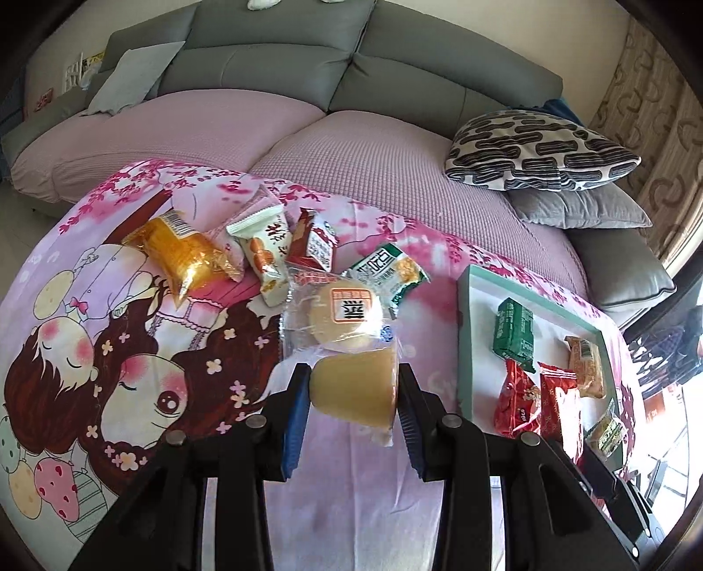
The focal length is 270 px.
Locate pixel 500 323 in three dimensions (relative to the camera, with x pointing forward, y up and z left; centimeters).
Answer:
(26.0, -2.3, -16.3)

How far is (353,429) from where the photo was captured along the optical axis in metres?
0.18

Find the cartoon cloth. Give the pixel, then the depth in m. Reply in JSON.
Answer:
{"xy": [131, 351], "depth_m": 0.168}

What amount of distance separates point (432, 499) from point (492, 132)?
608mm

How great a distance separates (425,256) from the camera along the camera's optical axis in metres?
0.31

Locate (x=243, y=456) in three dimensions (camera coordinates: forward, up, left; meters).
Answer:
(0.060, -0.042, 0.029)

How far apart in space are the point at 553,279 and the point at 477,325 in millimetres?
276

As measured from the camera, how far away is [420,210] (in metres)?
0.39

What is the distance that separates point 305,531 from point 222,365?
0.456ft

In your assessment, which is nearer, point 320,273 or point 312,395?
point 312,395

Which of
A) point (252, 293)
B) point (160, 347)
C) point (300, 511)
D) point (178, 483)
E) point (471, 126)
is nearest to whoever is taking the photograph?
point (178, 483)

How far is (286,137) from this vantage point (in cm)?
51.7

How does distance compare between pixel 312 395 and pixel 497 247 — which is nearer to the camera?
pixel 312 395

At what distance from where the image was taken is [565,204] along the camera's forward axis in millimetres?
401

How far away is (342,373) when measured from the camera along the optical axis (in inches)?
4.24

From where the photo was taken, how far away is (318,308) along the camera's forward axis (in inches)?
7.17

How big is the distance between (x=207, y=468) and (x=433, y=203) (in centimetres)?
43.7

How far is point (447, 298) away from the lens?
11.15 inches
